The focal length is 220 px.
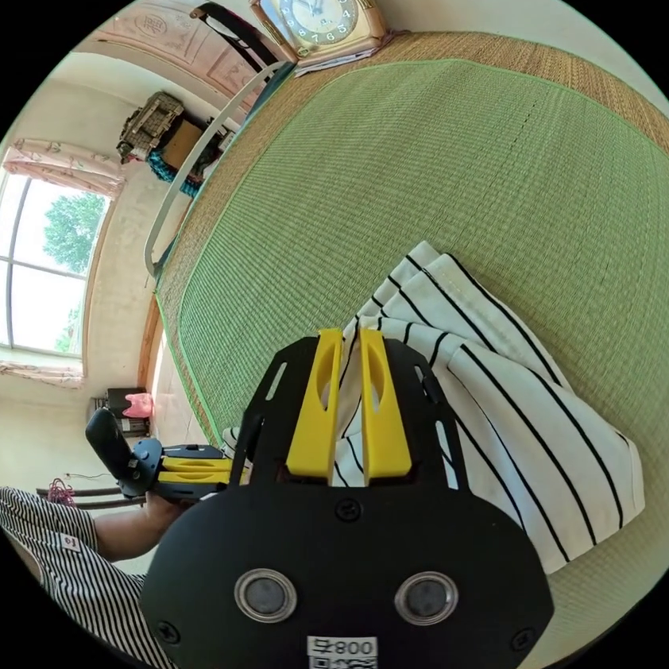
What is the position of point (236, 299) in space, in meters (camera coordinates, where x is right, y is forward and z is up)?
(-0.142, 0.302, 0.050)

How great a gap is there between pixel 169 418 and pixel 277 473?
2.749 meters

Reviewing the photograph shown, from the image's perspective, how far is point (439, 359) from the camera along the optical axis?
0.136 metres

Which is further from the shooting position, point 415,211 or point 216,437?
point 216,437

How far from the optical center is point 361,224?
20.3 centimetres

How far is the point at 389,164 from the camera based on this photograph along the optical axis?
19.3cm

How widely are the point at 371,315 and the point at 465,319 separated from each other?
0.239ft

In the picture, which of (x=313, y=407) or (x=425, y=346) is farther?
(x=425, y=346)

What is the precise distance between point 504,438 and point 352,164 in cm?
30.7

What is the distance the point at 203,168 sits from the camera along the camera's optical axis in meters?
1.337

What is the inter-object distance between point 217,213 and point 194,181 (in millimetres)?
1721

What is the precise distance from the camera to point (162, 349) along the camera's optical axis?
2.250 m

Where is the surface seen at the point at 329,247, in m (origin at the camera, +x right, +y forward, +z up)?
(-0.006, 0.220, 0.090)

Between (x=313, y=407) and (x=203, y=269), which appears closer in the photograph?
(x=313, y=407)

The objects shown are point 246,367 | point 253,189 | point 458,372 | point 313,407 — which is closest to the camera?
point 313,407

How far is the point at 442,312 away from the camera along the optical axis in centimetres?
14.1

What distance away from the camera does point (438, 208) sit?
0.161 m

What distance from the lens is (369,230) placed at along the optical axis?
0.197 m

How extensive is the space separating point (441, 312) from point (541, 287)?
80 mm

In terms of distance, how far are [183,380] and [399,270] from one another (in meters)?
0.441

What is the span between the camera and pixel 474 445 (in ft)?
0.388

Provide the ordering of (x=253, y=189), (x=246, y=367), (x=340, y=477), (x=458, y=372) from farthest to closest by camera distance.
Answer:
(x=253, y=189), (x=246, y=367), (x=340, y=477), (x=458, y=372)

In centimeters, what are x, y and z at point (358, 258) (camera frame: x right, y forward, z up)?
(2.2, 19.9, 7.1)
